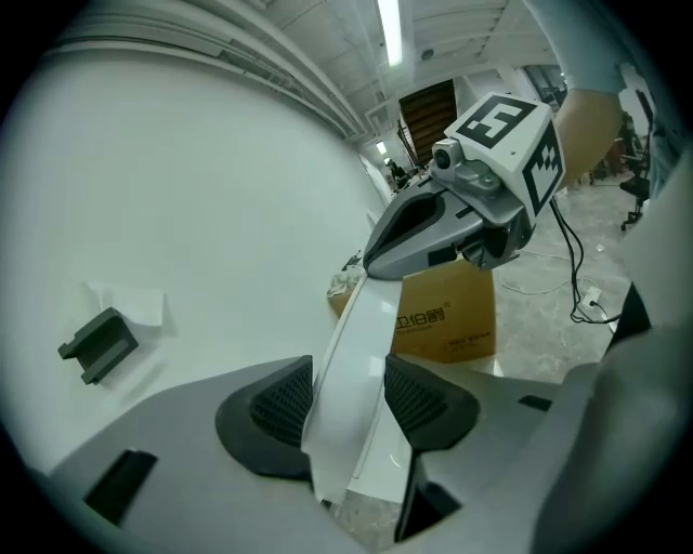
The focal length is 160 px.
**The spot at pixel (397, 129): more than 2300mm from the lens or not?
Options: Yes | No**
Yes

**what's the real distance the spot at pixel (322, 385) to the spot at pixel (251, 147)
Options: 318mm | 1167mm | 2238mm | 609mm**
1167mm

**Is it the spot at pixel (322, 385) or the spot at pixel (235, 294) that's closer to the camera?
Options: the spot at pixel (235, 294) | the spot at pixel (322, 385)**
the spot at pixel (322, 385)

**I want to know how far the spot at pixel (272, 310) is from the camera.
Options: 602mm | 328mm**
602mm

**Quick one: the spot at pixel (251, 147) or the spot at pixel (232, 188), which is farther out from the camera?
Options: the spot at pixel (232, 188) | the spot at pixel (251, 147)**
the spot at pixel (251, 147)

**Could you check if the spot at pixel (316, 287) is closer to the camera than 400mm?
Options: No | Yes**
No

**How far is the spot at pixel (232, 188) located from the spot at pixel (316, 287)?
Options: 1290mm | 628mm | 305mm | 2653mm**
628mm

**Using depth, how far is the spot at pixel (272, 310) from the spot at pixel (235, 294)?
Options: 297mm | 155mm**
155mm

